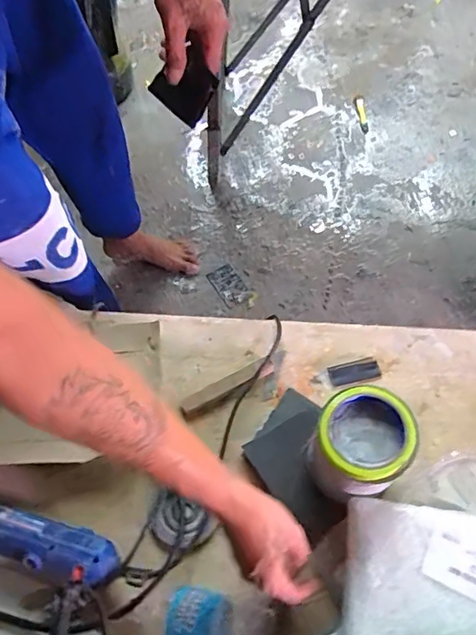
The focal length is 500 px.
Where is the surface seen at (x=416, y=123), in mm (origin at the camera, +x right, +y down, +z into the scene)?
(539, -584, 1503)

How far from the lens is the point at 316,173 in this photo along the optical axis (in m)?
1.424

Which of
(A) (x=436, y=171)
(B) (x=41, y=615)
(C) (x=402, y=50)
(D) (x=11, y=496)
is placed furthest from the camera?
(C) (x=402, y=50)

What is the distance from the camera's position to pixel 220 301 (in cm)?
126.9

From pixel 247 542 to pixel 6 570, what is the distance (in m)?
0.311

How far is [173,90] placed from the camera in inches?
23.05

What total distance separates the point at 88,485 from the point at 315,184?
1043 mm

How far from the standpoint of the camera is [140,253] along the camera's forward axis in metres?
1.255

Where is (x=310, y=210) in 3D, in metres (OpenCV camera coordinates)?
(0.200, -0.291, 1.369)

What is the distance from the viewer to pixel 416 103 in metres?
1.530

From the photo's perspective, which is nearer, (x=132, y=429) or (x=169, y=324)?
(x=132, y=429)

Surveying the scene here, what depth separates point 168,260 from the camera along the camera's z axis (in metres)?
1.271

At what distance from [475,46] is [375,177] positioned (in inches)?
26.75

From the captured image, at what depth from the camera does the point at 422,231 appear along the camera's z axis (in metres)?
1.316

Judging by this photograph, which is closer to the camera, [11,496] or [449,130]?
[11,496]

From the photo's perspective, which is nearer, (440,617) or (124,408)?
(124,408)

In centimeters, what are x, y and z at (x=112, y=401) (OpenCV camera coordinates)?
(-9.4, 6.4, 38.2)

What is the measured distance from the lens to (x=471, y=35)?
1.667 meters

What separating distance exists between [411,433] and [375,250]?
0.880m

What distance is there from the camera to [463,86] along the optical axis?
158.6 cm

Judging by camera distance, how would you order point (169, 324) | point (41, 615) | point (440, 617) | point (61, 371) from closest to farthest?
point (61, 371) → point (440, 617) → point (41, 615) → point (169, 324)

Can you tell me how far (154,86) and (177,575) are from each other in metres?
0.563

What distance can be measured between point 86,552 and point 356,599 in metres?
0.289
